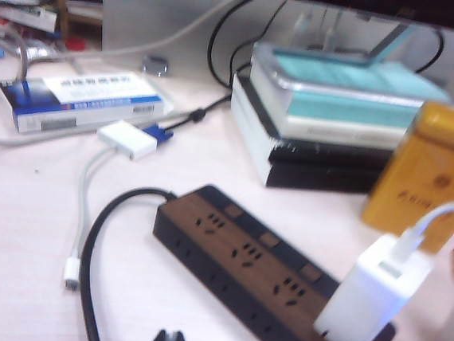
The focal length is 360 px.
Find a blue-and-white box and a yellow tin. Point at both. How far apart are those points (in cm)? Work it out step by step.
Blue-and-white box: at (84, 96), depth ≈ 46.6 cm
Yellow tin: at (416, 181), depth ≈ 35.2 cm
Gap in the image plane ≈ 37.7 cm
Depth gap = 46.6 - 35.2 = 11.4 cm
Total distance = sqrt(gap in the image plane^2 + depth gap^2) = sqrt(37.7^2 + 11.4^2) = 39.4 cm
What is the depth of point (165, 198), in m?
0.36
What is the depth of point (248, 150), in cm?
47.9
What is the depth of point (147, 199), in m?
0.37
